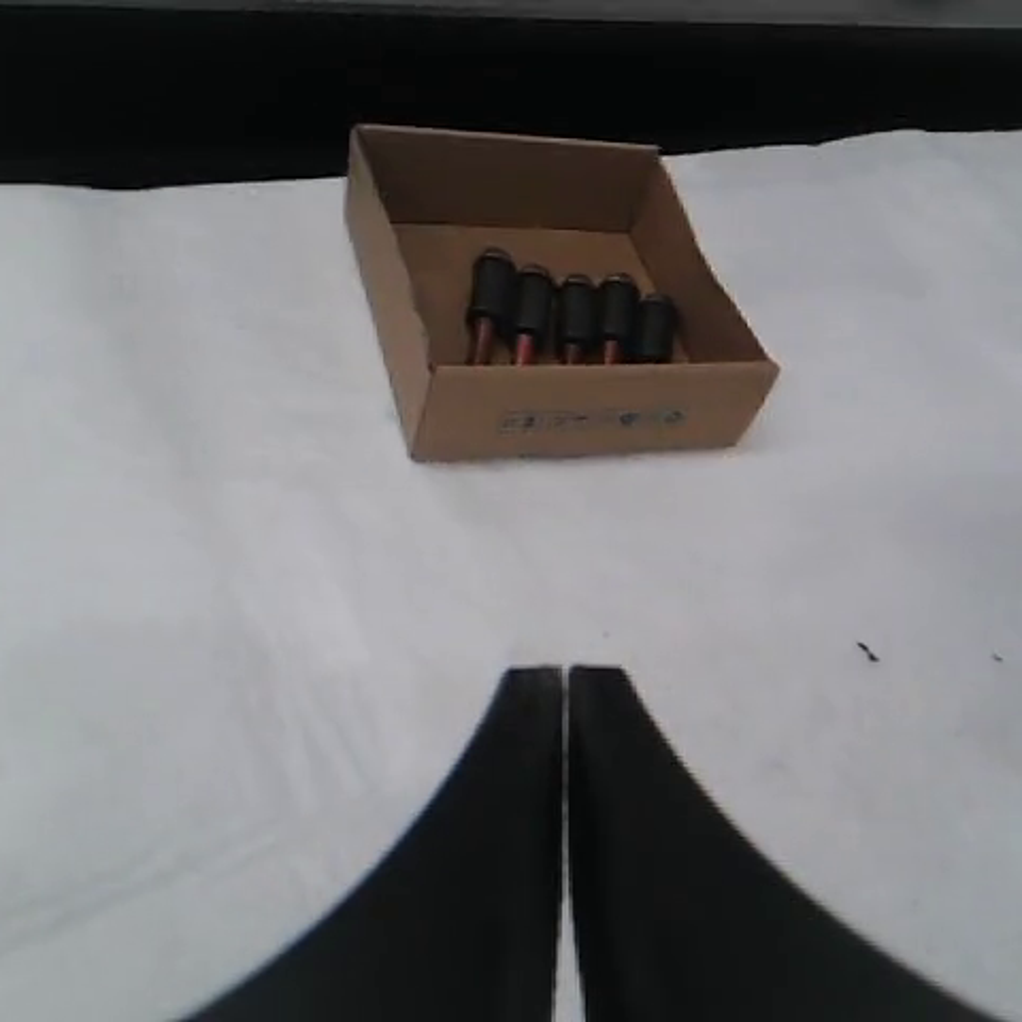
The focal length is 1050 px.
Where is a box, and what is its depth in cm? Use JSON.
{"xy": [595, 414], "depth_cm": 41.8}
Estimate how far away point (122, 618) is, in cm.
34.7
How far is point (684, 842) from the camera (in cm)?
8.0
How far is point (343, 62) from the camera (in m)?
0.506
